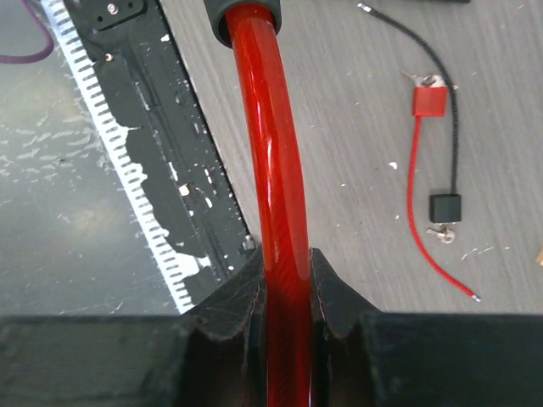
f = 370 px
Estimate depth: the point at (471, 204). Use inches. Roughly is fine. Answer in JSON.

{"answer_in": 16}

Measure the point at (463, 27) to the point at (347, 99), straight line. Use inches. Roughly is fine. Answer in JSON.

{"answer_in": 6}

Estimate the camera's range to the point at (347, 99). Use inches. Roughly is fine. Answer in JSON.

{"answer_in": 16}

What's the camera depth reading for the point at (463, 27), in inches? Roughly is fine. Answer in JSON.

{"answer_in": 15}

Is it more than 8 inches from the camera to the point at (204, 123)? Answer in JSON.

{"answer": true}

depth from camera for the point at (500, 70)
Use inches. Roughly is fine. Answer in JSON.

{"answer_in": 15}

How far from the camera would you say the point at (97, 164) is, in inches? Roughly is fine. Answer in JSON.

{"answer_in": 19}

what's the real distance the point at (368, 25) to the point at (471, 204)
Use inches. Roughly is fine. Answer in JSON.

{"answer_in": 9}

